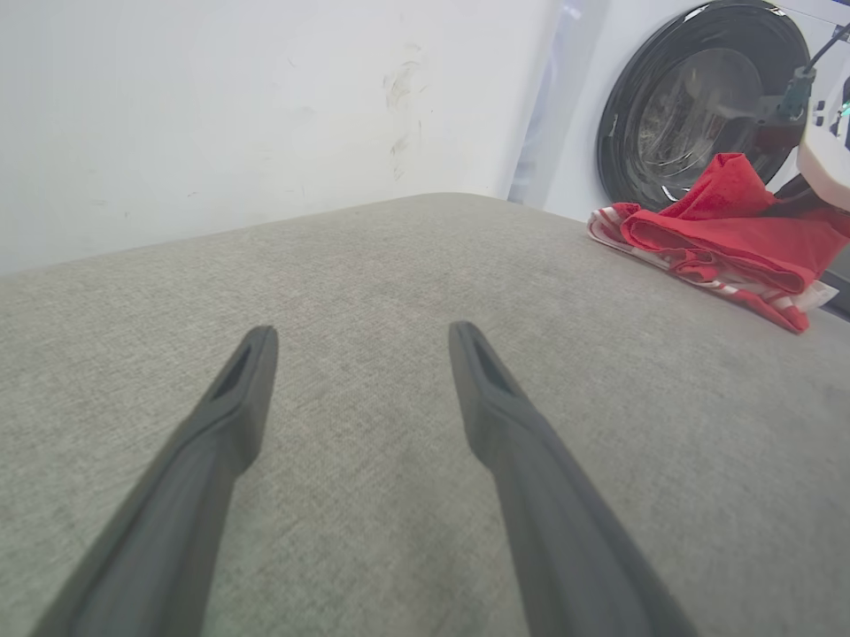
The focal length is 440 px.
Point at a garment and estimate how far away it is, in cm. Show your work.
Position in the image: (753, 255)
Edge pixels: (699, 286), (753, 169)
Size in the image = sqrt((753 - 699)^2 + (286 - 169)^2) = 129 px
True size ≈ 8.9 cm
Depth = focal length * true size / size in the image = 440 * 8.9 / 129 = 30.4 cm
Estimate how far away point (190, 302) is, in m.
0.227
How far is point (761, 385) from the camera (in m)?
0.227
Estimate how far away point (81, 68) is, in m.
0.358
